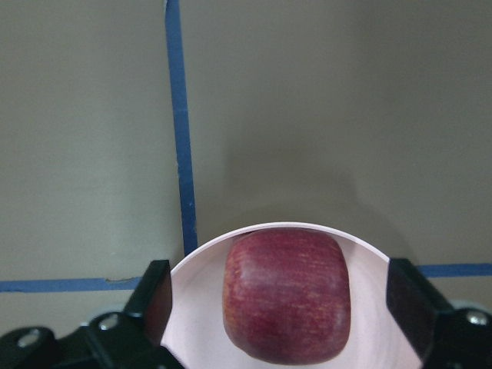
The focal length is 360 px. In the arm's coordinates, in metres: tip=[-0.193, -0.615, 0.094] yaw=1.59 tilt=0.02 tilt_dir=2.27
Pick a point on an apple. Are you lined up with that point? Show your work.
Apple: pixel (285, 296)
Where the gripper would land: (274, 241)
Offset right in the image ≈ 0.005 m
Offset up in the image ≈ -0.021 m
Image right, in the arm's axes = (cos(yaw), sin(yaw)) = (cos(1.59), sin(1.59)) = (-0.019, 1.000)
Image up, in the arm's axes = (-sin(yaw), cos(yaw)) = (-1.000, -0.019)
Move = offset right × image right + offset up × image up = 0.005 × (-0.019, 1.000) + (-0.021) × (-1.000, -0.019) = (0.021, 0.005) m
New position = tip + move = (-0.193, -0.615) + (0.021, 0.005) = (-0.172, -0.610) m
Length of the move = √(0.021² + 0.005²) = 0.022 m
Lined up (within 0.02 m)? 0.022 ≥ 0.02, so no
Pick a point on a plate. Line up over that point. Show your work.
Plate: pixel (361, 248)
Where the gripper would land: (274, 241)
Offset right in the image ≈ 0.058 m
Offset up in the image ≈ -0.017 m
Image right, in the arm's axes = (cos(yaw), sin(yaw)) = (cos(1.59), sin(1.59)) = (-0.019, 1.000)
Image up, in the arm's axes = (-sin(yaw), cos(yaw)) = (-1.000, -0.019)
Move = offset right × image right + offset up × image up = 0.058 × (-0.019, 1.000) + (-0.017) × (-1.000, -0.019) = (0.016, 0.058) m
New position = tip + move = (-0.193, -0.615) + (0.016, 0.058) = (-0.177, -0.557) m
Length of the move = √(0.016² + 0.058²) = 0.060 m
Lined up before the move (within 0.02 m)? 0.060 ≥ 0.02, so no
